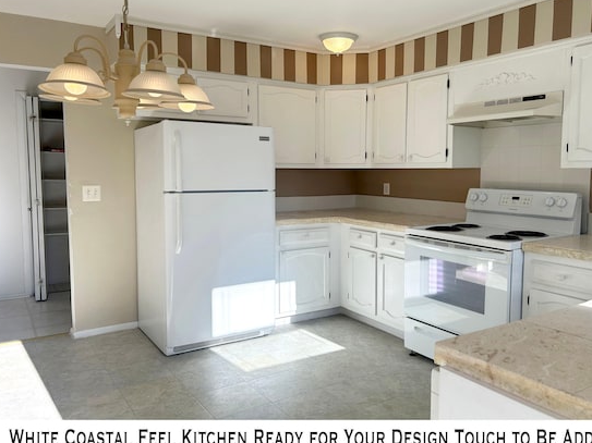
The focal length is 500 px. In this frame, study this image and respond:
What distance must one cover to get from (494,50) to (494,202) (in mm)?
1058

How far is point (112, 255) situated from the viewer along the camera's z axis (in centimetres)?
397

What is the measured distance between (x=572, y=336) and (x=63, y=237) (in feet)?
17.5

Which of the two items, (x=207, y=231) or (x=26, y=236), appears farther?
(x=26, y=236)

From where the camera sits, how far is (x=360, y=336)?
390cm

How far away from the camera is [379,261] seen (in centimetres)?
388

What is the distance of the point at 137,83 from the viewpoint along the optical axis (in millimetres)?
1993

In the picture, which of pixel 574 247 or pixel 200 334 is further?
pixel 200 334

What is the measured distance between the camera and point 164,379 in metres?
3.12

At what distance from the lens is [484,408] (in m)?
1.06

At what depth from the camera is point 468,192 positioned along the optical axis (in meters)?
3.95

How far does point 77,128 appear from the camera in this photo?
12.4 feet

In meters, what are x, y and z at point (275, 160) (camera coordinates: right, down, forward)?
(-0.18, -0.52, 4.27)

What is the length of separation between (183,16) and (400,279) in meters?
2.48

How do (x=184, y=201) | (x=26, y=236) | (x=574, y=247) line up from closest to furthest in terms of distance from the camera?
(x=574, y=247) < (x=184, y=201) < (x=26, y=236)

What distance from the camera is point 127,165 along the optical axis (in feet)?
13.0

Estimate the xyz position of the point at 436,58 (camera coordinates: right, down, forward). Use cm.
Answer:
(109, -126, 389)

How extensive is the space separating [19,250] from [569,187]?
500 centimetres

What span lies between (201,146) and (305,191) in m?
1.62

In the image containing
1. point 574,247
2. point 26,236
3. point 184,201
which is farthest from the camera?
point 26,236

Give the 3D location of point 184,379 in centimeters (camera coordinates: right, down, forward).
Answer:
(-69, 99, 311)

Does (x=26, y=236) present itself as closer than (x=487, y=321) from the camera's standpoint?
No

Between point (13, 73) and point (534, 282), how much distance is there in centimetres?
489
